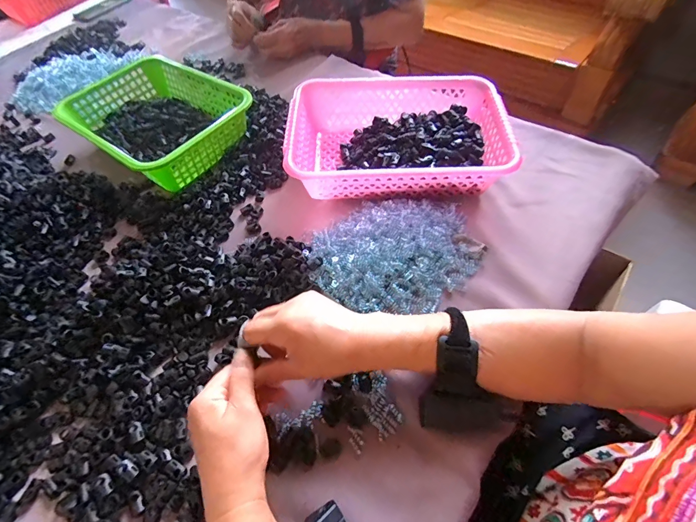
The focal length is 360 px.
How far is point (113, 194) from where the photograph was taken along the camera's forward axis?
1.856 ft

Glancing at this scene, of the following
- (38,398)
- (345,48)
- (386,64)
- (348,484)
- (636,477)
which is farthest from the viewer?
(386,64)

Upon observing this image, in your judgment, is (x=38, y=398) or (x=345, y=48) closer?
(x=38, y=398)

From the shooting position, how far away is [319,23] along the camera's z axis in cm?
80.0

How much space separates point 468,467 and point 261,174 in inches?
18.97

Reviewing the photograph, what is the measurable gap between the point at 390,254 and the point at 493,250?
0.138 meters

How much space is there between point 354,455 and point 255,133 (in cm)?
51.1

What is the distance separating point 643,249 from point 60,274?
1.466m

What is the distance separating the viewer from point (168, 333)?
0.417 m

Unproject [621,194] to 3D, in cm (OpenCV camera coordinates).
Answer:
(39.1, -9.5, 51.2)

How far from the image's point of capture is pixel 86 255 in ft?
1.673

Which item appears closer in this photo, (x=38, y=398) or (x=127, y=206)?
(x=38, y=398)

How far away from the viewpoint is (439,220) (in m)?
0.484

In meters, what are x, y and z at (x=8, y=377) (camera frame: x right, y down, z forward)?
(-0.370, 0.127, 0.392)

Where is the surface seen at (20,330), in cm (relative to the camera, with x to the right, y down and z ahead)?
(-39.6, 8.4, 43.5)

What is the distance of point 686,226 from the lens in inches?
42.53

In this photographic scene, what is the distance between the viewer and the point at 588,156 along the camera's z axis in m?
0.557

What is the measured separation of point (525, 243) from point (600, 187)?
160mm

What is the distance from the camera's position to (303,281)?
43.8 cm

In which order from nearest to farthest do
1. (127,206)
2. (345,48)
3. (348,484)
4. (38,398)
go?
(348,484) < (38,398) < (127,206) < (345,48)

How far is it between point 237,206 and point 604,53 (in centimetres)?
111.1

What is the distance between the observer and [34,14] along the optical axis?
109.6cm

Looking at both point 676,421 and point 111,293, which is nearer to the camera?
point 676,421
